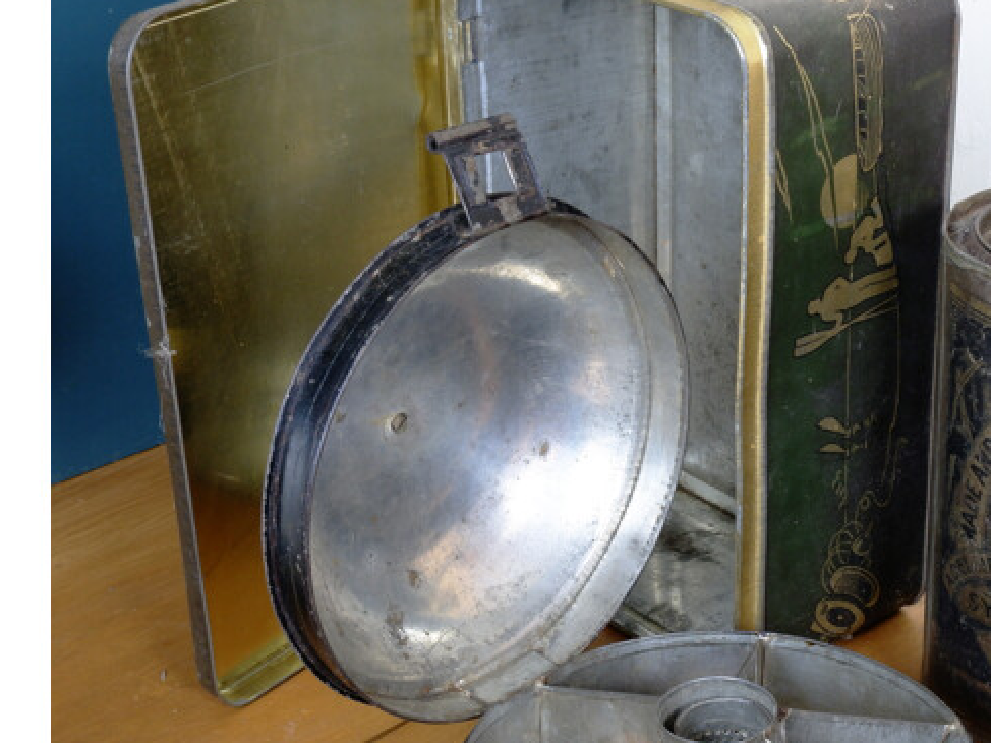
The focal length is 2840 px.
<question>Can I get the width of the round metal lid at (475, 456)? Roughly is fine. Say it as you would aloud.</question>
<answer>twenty centimetres</answer>
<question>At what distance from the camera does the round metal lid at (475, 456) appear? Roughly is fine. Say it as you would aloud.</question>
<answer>one hundred ten centimetres</answer>
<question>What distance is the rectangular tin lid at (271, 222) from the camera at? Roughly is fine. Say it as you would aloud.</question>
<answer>one hundred thirteen centimetres</answer>
